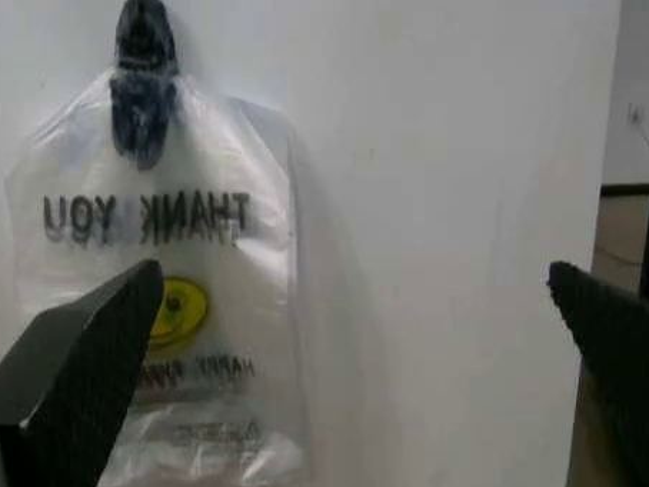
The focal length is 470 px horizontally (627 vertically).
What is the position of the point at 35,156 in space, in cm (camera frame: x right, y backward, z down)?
(-31.4, -48.9, -7.1)

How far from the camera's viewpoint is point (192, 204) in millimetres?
498

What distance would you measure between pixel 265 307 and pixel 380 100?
21.4cm

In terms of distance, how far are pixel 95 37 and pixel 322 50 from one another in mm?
248

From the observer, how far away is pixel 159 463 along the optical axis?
532mm

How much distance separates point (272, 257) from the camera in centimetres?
48.3

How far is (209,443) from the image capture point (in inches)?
21.26

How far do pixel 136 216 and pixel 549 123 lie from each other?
0.467 m

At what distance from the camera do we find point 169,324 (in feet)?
1.689

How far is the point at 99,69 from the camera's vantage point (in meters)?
0.506

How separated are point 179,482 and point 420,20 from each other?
479 mm

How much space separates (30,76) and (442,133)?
1.520ft

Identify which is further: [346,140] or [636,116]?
[636,116]

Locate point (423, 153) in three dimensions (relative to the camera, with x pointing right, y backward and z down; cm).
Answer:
(11.3, -53.6, -7.7)

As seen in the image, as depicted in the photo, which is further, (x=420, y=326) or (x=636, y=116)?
(x=636, y=116)

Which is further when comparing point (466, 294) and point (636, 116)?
point (636, 116)

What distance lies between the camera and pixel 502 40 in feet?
1.697

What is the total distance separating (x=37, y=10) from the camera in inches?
19.37

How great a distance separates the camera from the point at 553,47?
521 mm

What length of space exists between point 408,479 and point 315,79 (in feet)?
1.328

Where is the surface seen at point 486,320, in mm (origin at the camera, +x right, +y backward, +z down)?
(200, -578, 72)
